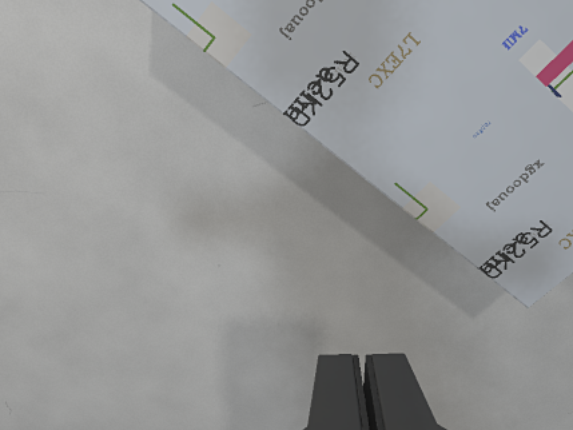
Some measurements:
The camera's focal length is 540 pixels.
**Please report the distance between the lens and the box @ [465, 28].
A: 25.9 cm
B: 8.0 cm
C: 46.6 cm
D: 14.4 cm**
D

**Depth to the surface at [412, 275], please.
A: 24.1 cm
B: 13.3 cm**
A

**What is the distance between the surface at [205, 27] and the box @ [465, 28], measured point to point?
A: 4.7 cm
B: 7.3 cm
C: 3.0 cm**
B

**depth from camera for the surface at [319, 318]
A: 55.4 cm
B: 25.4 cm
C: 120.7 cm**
B

